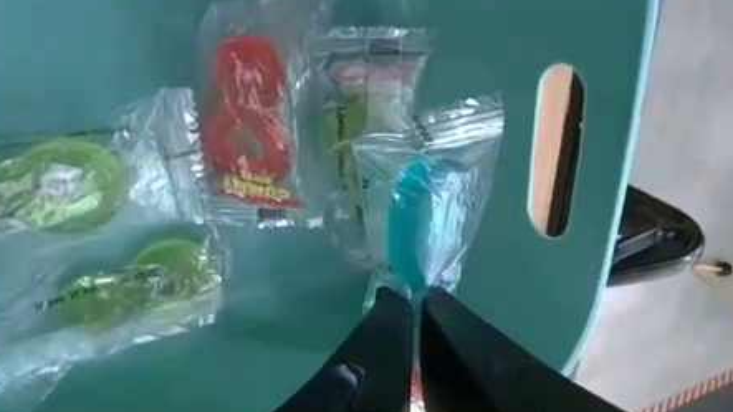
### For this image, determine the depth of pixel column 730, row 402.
About 2.86 m from the camera.

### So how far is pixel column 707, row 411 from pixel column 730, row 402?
It comes to 0.23 m.

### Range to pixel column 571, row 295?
Somewhere near 0.15 m.

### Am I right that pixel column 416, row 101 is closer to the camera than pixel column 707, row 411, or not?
Yes

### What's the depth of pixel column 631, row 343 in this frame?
The depth is 2.11 m.

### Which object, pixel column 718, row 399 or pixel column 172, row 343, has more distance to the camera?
Pixel column 718, row 399 is further away.

